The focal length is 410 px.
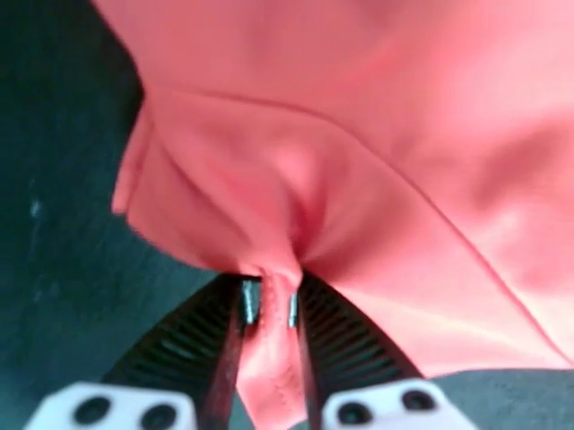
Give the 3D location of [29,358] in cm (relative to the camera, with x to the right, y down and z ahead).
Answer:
(-9.8, 5.8, 15.8)

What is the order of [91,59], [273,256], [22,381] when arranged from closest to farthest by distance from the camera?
1. [91,59]
2. [273,256]
3. [22,381]

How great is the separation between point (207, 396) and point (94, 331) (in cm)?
8.6

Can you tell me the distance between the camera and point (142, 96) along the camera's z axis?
10.2cm

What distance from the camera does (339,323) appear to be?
9.9 centimetres

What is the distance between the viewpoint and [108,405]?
0.243 feet

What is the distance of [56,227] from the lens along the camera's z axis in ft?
0.404

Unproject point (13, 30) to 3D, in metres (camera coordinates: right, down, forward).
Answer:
(-0.062, -0.042, 0.094)

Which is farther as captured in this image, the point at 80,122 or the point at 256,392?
the point at 256,392

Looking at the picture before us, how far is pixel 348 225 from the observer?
12.1 centimetres

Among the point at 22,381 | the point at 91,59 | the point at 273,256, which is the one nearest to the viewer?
the point at 91,59

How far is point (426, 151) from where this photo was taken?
112 mm

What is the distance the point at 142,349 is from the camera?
0.294ft

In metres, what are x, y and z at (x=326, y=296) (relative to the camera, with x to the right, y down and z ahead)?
(0.012, 0.024, 0.110)

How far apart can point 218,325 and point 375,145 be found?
0.063m

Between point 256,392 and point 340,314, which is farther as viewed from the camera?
point 256,392

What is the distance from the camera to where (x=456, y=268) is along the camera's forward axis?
125mm

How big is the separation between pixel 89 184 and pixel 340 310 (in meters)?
0.077

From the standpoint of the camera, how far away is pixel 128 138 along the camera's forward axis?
107mm

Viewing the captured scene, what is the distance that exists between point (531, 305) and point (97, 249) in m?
0.136

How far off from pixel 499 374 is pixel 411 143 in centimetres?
9.2

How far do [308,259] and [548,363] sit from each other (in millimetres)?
88
